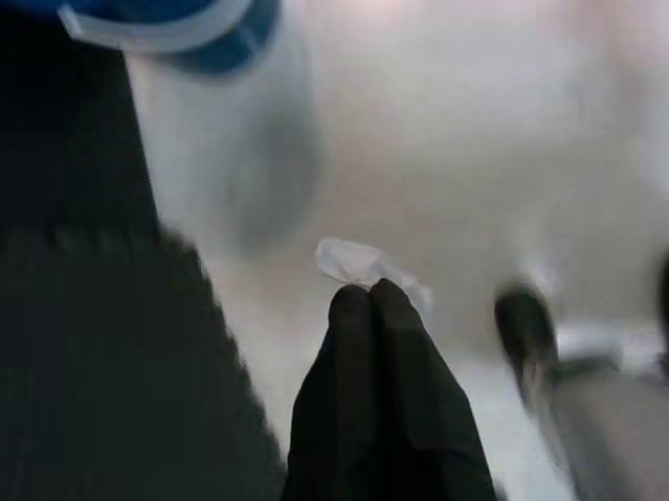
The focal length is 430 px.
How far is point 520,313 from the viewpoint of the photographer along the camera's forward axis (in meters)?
0.558

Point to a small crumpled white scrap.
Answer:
[361, 263]

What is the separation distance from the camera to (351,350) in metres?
0.073

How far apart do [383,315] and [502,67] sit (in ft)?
1.935

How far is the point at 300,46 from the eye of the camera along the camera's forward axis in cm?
63.3

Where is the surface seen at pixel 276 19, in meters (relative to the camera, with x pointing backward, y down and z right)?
(-0.638, -0.348, -0.086)

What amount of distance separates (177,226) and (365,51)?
0.396m

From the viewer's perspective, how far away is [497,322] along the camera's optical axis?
580mm

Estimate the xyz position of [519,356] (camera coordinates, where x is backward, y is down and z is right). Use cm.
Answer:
(-55.2, 13.8, 24.2)

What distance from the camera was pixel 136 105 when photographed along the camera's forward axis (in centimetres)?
69.4

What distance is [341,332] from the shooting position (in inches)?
3.05

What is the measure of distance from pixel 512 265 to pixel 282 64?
0.444 metres

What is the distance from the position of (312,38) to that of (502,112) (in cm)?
29.4

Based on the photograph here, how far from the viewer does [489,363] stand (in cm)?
57.7

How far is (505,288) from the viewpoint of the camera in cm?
57.4
